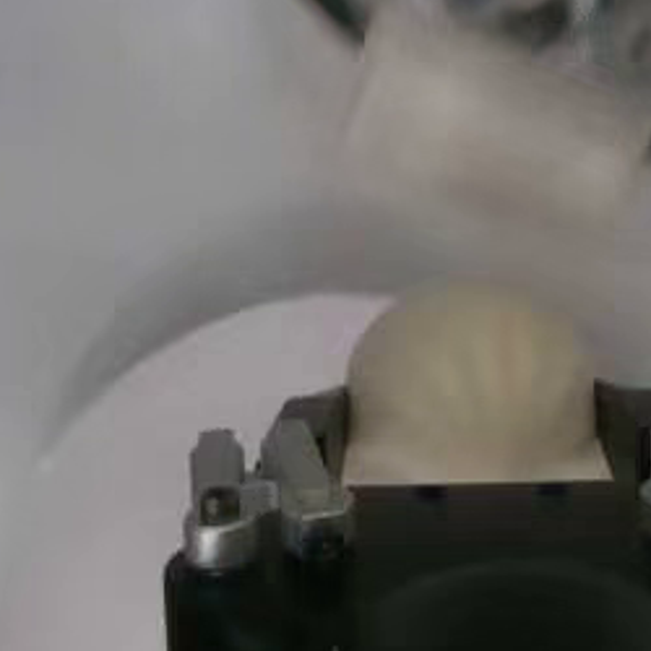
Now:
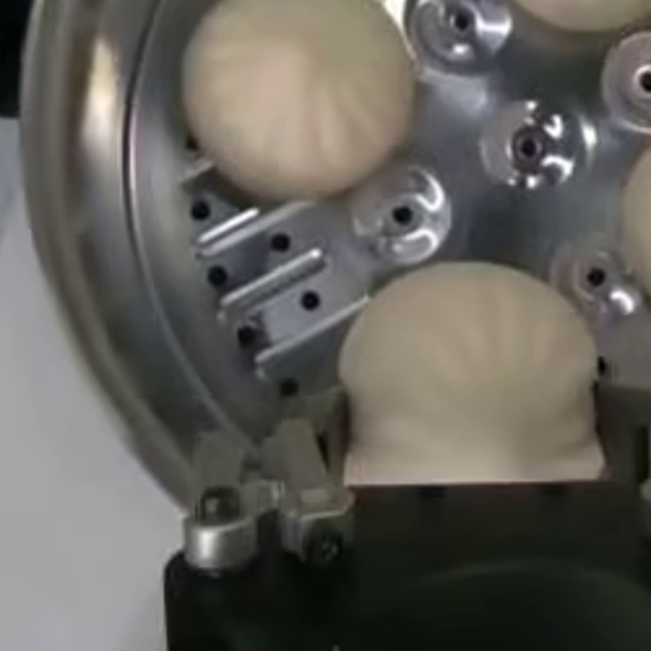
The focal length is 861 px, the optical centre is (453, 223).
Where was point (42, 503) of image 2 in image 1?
[29, 180]
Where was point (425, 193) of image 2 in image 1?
out of view
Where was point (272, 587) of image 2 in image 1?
on the gripper
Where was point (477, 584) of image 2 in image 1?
on the gripper
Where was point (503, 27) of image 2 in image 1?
out of view
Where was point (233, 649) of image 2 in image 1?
on the gripper
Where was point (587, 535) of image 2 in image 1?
on the gripper
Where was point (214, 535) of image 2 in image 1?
on the gripper
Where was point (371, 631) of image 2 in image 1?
on the gripper
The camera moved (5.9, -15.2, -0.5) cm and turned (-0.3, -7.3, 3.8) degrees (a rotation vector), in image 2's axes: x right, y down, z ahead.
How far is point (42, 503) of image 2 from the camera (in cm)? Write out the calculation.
In image 1: (29, 180)
Lens distortion: small
Corrected for the turn = (29, 180) rotated by (0.3, 7.3, -3.8) degrees = (156, 201)
Parallax in y = 201 - 503 = -302 px
Pixels from centre = 201 - 223 = -22 px
Depth = (focal length · move down - pixels from centre · move ahead) / parallax = (861 · (-15.2) - (-22) · (-0.5)) / (-302) = (-13087.2 - 11) / (-302) = -13098.2 / (-302) = 43.4 cm
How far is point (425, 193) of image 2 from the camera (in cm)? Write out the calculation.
In image 1: out of view, so can't triangulate
Estimated depth ≈ 30.4 cm
